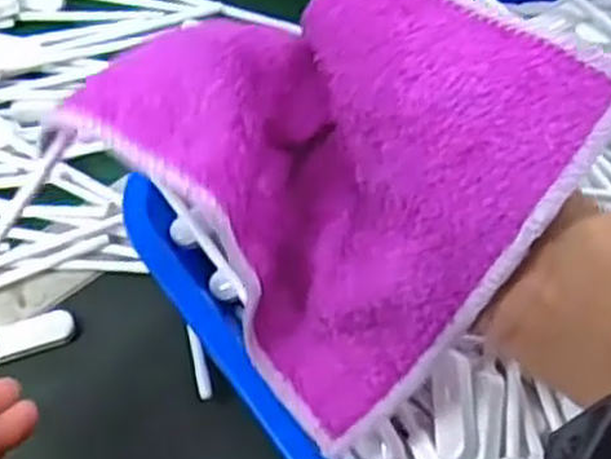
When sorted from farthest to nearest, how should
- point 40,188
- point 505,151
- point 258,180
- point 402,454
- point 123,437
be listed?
point 40,188 > point 123,437 > point 402,454 > point 258,180 > point 505,151

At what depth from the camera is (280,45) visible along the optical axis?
332 mm

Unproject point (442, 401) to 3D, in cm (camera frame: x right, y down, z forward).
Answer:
(5.4, 6.7, 36.2)

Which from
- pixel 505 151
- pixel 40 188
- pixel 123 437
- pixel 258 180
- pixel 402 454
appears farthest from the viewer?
pixel 40 188

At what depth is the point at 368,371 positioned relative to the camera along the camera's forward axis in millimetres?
329

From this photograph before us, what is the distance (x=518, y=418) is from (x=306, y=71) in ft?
0.514

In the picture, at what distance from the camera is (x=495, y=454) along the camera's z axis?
0.354m

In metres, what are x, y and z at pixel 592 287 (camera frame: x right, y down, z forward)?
(0.091, 0.019, 0.294)

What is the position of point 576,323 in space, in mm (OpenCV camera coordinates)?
(87, 30, 297)

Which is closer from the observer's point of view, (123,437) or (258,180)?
(258,180)

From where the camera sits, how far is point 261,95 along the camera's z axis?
1.072 feet

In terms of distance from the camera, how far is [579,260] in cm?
29.5

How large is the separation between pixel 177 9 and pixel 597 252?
30.8 centimetres

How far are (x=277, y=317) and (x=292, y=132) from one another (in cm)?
6.8

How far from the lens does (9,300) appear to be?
437 millimetres

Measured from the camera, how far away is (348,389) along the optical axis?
33.4 centimetres

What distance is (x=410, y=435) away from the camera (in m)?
0.368

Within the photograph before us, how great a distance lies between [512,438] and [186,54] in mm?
189

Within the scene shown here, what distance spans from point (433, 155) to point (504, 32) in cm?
4.7

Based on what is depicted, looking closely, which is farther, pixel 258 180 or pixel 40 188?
pixel 40 188

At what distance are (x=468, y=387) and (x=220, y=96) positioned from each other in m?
0.148

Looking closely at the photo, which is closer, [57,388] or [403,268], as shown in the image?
[403,268]

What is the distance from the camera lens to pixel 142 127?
307 mm
